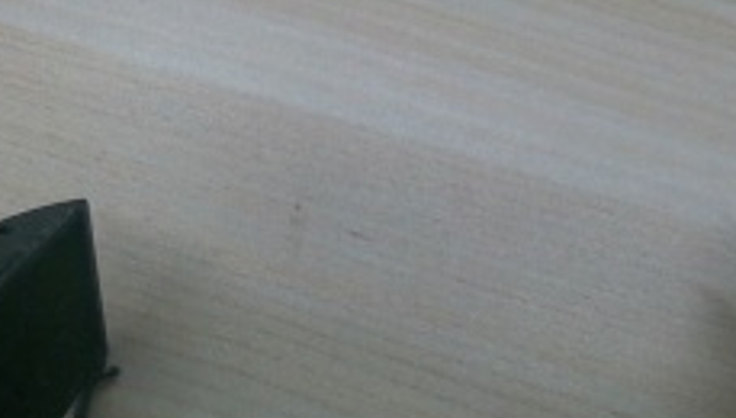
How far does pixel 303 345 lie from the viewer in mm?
98

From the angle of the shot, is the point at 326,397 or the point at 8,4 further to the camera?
the point at 8,4

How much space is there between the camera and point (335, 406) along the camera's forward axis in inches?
3.70

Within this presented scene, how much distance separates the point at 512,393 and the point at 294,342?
1.20 inches

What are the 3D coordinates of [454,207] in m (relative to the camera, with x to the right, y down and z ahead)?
(0.013, 0.000, 0.106)

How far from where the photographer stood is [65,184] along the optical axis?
0.11 meters

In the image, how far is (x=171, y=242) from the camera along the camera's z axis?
105mm

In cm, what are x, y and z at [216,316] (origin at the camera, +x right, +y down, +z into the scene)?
(-2.1, 1.5, 9.9)

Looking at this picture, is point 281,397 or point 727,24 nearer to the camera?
point 281,397

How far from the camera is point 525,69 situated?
4.61 inches

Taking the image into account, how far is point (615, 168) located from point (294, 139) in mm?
51

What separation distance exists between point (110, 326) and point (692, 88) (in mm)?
98

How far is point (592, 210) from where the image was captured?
0.11 m

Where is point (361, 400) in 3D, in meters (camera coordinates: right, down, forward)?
(-0.001, 0.025, 0.094)

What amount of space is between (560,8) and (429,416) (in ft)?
0.24

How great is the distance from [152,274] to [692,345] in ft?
0.25

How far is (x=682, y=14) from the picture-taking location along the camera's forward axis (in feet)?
0.40

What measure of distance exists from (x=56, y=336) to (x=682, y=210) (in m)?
0.09

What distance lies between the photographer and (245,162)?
110 mm

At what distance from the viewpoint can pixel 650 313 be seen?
9.9cm

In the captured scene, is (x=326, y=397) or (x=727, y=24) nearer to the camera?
(x=326, y=397)
